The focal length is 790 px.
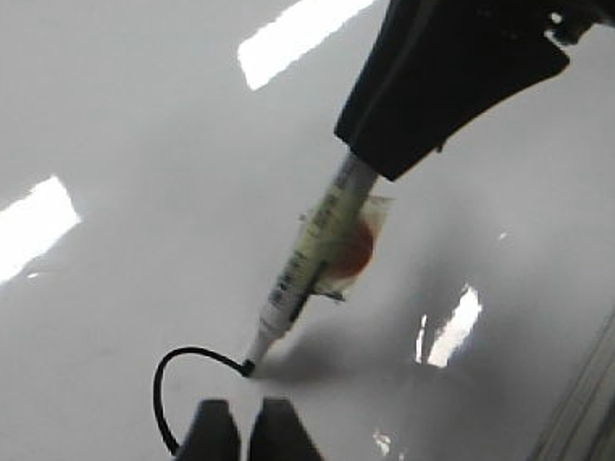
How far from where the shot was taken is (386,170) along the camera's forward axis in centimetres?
27.8

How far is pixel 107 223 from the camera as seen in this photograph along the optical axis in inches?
12.99

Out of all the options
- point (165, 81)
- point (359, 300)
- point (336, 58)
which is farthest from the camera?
point (336, 58)

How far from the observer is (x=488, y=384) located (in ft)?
1.134

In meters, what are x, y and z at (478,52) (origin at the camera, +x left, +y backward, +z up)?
(-0.055, -0.263, 0.058)

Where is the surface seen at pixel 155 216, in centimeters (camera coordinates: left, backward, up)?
(6.6, -34.1, 0.6)

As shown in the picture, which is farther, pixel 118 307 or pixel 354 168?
pixel 118 307

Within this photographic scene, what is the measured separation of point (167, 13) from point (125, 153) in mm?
110

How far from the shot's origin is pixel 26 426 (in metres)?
0.268

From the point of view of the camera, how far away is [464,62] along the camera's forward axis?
10.41 inches

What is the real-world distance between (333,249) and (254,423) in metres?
0.193

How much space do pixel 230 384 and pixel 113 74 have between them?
0.173 m

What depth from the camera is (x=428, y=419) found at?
1.063 ft

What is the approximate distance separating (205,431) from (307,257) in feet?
0.645

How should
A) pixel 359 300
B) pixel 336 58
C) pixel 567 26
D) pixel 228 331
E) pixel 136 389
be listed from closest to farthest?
pixel 567 26 < pixel 136 389 < pixel 228 331 < pixel 359 300 < pixel 336 58

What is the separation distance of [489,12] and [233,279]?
0.147 metres

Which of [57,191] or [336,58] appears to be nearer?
[57,191]

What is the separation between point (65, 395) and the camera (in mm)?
278

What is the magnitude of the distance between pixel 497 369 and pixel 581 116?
0.671 ft

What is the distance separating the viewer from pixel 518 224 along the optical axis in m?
0.415

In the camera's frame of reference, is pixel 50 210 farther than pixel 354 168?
Yes

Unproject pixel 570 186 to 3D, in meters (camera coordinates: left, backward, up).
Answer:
(-0.142, -0.448, 0.024)

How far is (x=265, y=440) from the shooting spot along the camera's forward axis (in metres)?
0.097
